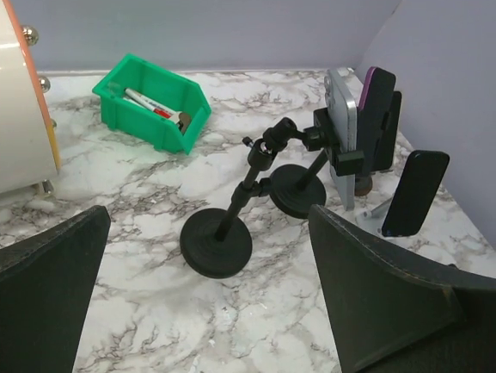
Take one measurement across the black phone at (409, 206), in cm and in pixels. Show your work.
True span ≈ 15.0 cm
Endpoints: (397, 236), (432, 151)
Span in pixels = √((432 − 397)² + (236 − 151)²) = 92 px
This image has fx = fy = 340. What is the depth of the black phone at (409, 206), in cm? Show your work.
Depth = focal length × true span ÷ span in pixels = 340 × 15.0 ÷ 92 = 55.4 cm
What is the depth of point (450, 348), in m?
0.061
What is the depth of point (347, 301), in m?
0.105
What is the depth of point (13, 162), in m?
0.364
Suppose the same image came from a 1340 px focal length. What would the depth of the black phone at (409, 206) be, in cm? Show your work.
Depth = focal length × true span ÷ span in pixels = 1340 × 15.0 ÷ 92 = 218.5 cm
